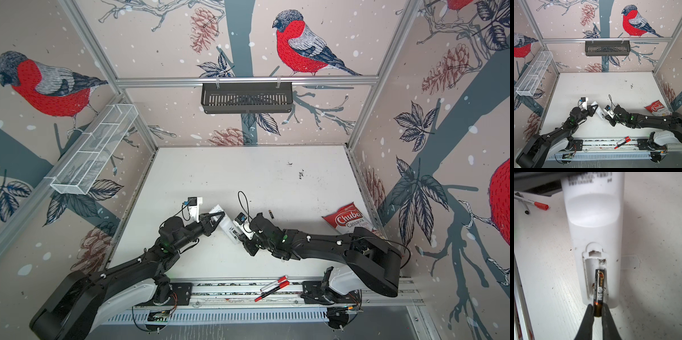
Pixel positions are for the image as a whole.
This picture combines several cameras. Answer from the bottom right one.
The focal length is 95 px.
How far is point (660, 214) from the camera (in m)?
0.202
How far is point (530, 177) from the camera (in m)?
0.060
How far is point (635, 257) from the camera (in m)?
0.175
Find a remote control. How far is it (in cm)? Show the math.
Pixel: (594, 230)
Opposite edges: (571, 238), (621, 240)
Apparent size = √((621 − 571)² + (240 − 238)²) = 50 px
Actual size ≈ 4.6 cm
Depth = focal length × actual size / apparent size = 95 × 4.6 / 50 = 8.7 cm
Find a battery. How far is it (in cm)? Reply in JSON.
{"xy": [600, 286], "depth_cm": 9.3}
